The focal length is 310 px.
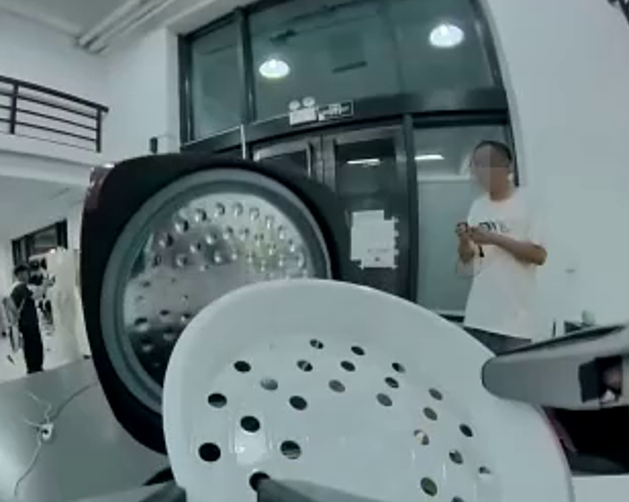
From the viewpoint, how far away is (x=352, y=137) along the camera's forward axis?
3.14 metres

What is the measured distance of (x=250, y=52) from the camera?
359.3 cm

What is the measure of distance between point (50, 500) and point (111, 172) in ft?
5.76

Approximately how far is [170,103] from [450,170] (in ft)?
10.41

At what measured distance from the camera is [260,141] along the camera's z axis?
11.089 feet

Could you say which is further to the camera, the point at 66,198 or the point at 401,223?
the point at 66,198

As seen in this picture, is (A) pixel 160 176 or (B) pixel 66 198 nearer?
(A) pixel 160 176

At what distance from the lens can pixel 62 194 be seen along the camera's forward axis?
134.02 inches

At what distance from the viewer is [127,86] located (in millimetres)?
3662

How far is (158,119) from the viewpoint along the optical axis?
3492 mm

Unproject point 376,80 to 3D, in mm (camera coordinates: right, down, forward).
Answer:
(668, -1688, 3138)

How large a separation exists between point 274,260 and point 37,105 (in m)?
4.49

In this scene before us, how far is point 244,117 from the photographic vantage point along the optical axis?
11.367ft

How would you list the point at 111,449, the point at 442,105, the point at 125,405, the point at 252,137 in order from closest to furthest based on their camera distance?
1. the point at 125,405
2. the point at 111,449
3. the point at 442,105
4. the point at 252,137

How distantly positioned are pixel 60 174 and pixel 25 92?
1172 millimetres

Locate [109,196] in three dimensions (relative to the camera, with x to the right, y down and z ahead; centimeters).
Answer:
(-12.1, -4.0, 16.5)

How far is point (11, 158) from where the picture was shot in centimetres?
231.5

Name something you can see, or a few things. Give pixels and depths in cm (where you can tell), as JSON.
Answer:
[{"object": "tray", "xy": [374, 411]}, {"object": "lid", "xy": [205, 284], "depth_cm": 23.3}]
